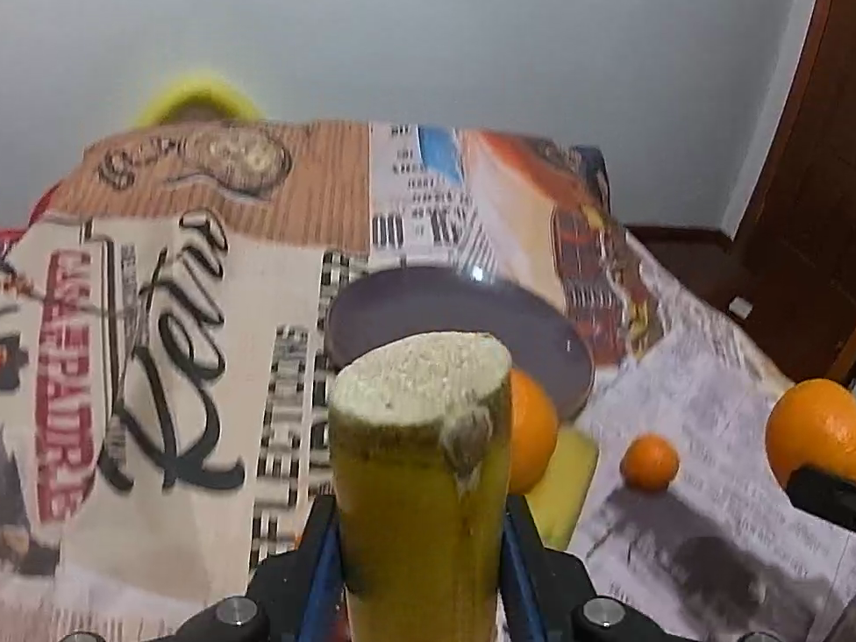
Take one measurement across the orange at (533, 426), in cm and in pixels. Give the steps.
Real size ≈ 5.3 cm
Edge pixels: (533, 488), (534, 381)
Apparent size = √((534 - 533)² + (488 - 381)²) = 107 px
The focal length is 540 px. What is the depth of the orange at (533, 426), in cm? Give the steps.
Depth = focal length × real size / apparent size = 540 × 5.3 / 107 = 26.7 cm
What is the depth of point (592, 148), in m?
1.452
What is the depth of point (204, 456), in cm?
28.4
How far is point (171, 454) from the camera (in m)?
0.279
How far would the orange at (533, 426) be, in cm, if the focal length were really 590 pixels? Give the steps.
Depth = focal length × real size / apparent size = 590 × 5.3 / 107 = 29.2 cm
